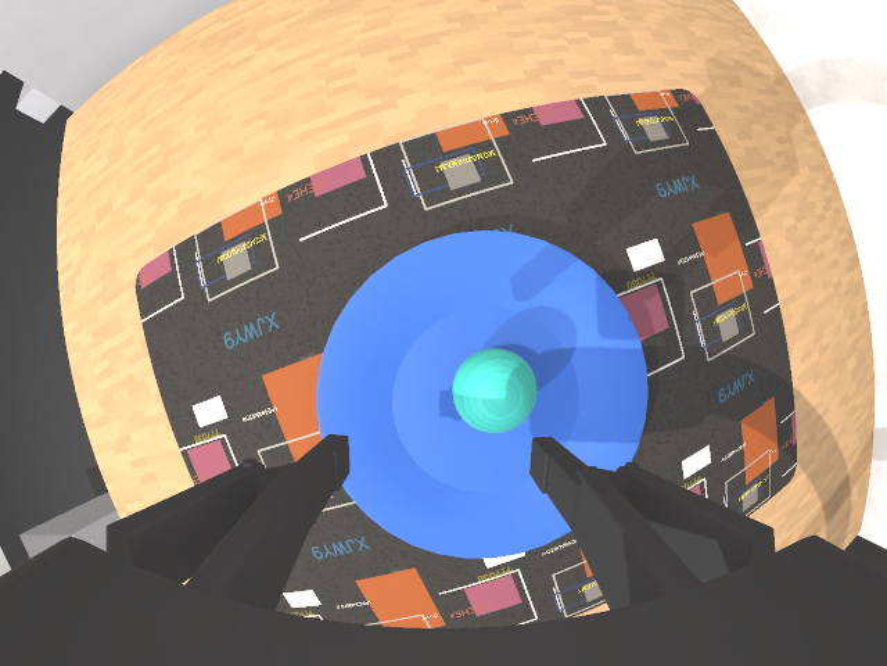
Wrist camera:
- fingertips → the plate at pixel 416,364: 9.9 cm
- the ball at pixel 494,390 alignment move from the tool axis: 2.9 cm right / 2.0 cm up
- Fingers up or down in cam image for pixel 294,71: up
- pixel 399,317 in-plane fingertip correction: 2.5 cm left / 6.0 cm up
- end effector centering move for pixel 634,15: 20.0 cm right / 37.7 cm up
